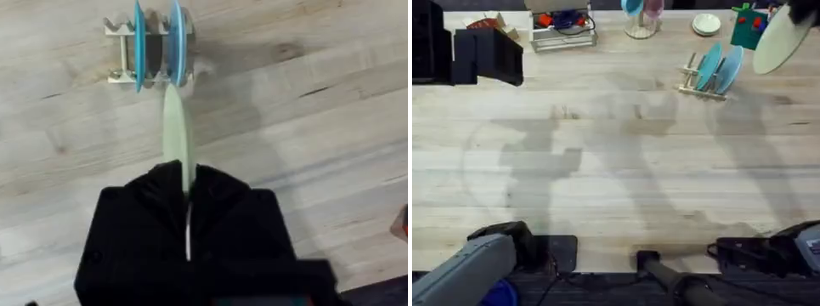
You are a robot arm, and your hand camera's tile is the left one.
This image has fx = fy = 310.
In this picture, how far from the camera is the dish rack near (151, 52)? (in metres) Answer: 0.455 m
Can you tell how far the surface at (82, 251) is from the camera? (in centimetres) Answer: 50.5 cm
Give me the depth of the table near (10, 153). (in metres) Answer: 0.470 m
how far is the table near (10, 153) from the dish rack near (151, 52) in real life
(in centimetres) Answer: 27.2 cm
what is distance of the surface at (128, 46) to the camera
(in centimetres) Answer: 45.5 cm
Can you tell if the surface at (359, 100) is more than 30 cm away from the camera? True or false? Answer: true
